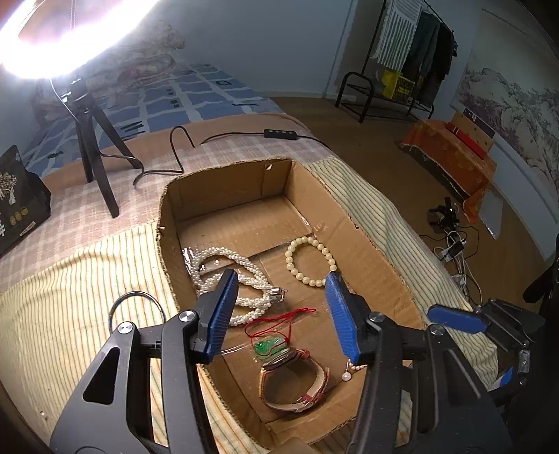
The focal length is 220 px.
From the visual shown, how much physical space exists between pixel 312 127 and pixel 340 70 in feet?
3.231

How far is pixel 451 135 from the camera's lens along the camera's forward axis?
3.705 ft

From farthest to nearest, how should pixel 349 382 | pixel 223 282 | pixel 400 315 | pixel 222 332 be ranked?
1. pixel 400 315
2. pixel 349 382
3. pixel 223 282
4. pixel 222 332

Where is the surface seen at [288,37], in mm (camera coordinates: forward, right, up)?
(1226, 60, 1422)

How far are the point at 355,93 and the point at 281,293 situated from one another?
234.3cm

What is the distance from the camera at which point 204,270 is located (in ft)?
0.681

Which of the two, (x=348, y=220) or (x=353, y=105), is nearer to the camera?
(x=348, y=220)

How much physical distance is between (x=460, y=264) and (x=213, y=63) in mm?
1880

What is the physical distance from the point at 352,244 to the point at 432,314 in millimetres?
111

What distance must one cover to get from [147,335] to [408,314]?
0.203 meters

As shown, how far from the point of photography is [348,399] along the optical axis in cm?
12.3

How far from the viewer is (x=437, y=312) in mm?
133

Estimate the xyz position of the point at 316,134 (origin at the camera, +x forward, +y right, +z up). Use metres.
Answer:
(1.224, 0.220, 0.520)

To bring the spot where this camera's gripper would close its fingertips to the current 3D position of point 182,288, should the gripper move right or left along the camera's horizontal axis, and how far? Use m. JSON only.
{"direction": "left", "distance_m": 0.080}

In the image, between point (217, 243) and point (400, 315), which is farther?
point (217, 243)

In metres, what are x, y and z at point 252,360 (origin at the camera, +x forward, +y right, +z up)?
(0.162, -0.025, -0.125)

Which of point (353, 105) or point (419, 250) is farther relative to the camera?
point (353, 105)

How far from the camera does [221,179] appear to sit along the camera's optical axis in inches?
9.41

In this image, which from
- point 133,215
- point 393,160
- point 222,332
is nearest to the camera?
point 222,332

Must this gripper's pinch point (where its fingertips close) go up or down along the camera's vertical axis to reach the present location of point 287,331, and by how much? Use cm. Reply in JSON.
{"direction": "down", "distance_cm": 7.0}

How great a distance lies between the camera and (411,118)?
2181mm

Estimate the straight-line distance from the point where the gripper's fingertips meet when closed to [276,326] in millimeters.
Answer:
87

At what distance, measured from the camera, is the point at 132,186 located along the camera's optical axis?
0.915 feet

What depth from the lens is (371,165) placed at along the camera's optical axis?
1.107 meters

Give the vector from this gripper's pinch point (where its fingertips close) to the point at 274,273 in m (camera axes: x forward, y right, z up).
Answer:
(0.093, -0.006, -0.022)

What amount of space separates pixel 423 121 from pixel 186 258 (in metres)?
1.623

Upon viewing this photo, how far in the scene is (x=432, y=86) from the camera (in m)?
1.538
